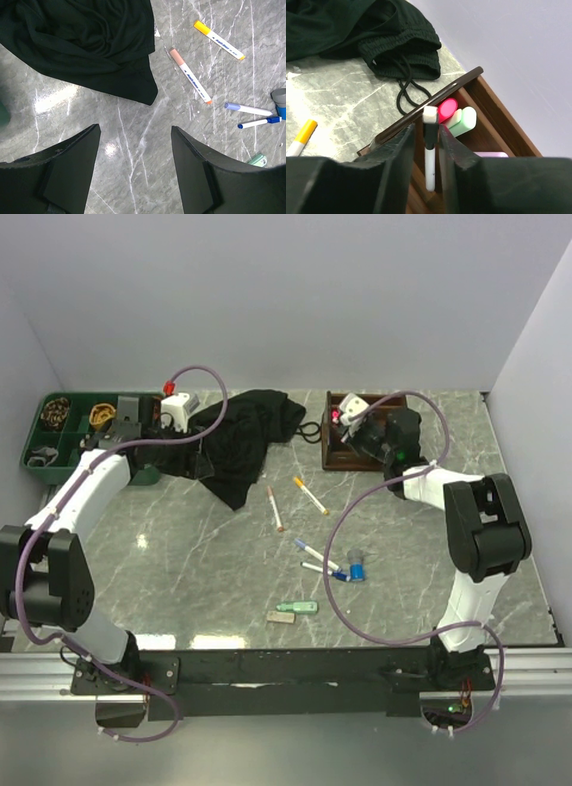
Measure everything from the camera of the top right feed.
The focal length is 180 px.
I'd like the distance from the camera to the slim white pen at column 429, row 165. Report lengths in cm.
13.8 centimetres

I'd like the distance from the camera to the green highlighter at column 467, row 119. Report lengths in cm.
16.7 centimetres

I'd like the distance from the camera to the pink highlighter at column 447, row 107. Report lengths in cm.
17.9 centimetres

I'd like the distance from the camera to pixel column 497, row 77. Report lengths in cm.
35.6 centimetres

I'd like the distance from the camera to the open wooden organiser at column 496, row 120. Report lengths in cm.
20.4 centimetres

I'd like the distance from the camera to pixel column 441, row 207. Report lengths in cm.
19.9 centimetres

